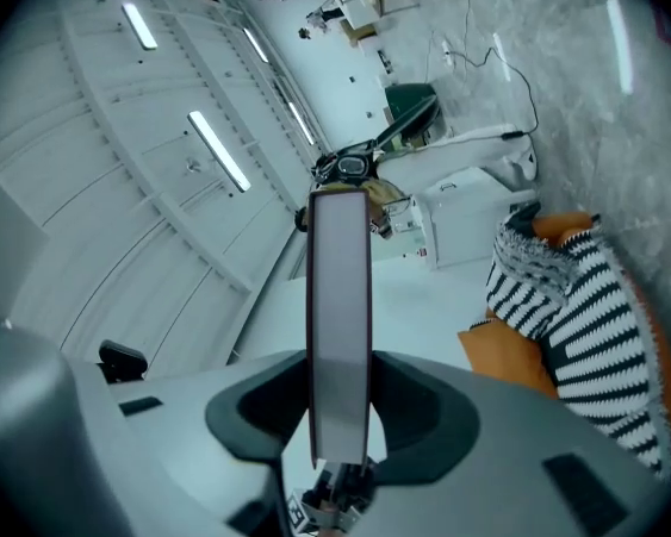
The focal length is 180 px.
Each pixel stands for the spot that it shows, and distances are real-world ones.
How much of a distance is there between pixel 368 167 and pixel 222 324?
191.3cm

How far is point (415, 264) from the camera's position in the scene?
4.442 ft

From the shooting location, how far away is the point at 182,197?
145.0 cm

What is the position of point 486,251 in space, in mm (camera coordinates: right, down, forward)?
(1058, -111, 1027)

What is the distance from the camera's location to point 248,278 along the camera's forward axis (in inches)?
81.08

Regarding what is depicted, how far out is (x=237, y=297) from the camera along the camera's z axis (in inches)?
74.30

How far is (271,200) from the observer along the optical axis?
2655 millimetres

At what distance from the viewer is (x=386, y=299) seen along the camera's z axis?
1272 millimetres

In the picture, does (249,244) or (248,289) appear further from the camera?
(249,244)

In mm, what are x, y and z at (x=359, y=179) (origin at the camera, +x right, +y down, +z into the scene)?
(130, -499, 935)

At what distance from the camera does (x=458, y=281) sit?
1080 mm

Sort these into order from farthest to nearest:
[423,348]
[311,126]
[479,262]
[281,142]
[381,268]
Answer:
[311,126] > [281,142] > [381,268] > [479,262] > [423,348]

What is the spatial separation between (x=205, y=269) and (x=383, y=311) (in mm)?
1714

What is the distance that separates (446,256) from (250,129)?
10.184 ft

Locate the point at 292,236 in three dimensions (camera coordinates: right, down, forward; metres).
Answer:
(-0.682, -0.508, 2.797)

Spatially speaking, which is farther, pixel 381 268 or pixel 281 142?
pixel 281 142

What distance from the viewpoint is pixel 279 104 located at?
116.95 inches

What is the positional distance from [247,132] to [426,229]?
2886mm

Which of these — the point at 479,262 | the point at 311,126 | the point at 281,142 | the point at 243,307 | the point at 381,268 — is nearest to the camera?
the point at 479,262

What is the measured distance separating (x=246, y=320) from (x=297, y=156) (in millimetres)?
3479

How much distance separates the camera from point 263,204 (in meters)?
2.501

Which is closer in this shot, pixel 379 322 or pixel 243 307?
pixel 379 322

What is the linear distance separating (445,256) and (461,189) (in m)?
0.473
